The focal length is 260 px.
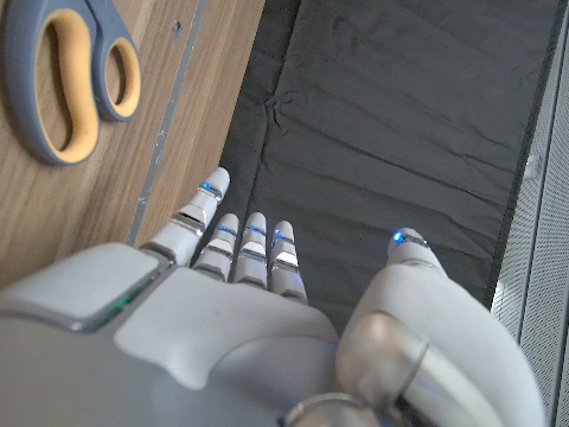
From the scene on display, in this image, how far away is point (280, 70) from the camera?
65.6 centimetres

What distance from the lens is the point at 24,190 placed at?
0.14 m

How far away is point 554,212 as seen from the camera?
129.0cm

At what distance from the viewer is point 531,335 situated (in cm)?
121.8

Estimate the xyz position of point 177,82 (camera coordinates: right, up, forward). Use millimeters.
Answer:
(-105, 120, 271)

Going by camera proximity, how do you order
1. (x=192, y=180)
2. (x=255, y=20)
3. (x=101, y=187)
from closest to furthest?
(x=101, y=187) → (x=192, y=180) → (x=255, y=20)

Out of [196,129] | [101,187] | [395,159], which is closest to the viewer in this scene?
[101,187]

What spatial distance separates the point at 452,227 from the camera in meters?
0.74

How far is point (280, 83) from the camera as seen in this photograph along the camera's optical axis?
65.4 cm

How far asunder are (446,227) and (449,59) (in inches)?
17.69

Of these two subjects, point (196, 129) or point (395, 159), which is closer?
point (196, 129)

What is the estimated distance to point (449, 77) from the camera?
0.74 meters

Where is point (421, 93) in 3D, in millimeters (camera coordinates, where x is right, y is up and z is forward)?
(391, 317, 732)

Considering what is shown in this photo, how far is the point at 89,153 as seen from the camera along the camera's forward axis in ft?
0.53

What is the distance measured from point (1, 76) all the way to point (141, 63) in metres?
0.10

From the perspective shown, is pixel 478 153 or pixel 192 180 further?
pixel 478 153

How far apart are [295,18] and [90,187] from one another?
2.205 feet

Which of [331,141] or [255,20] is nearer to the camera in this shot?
[255,20]

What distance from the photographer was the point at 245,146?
0.62m

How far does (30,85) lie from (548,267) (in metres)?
1.85

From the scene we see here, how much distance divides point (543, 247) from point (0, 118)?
1.90 metres

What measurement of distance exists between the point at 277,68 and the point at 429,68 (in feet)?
1.45

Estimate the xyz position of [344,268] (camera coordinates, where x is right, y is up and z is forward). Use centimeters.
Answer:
(15.9, -13.4, 67.8)
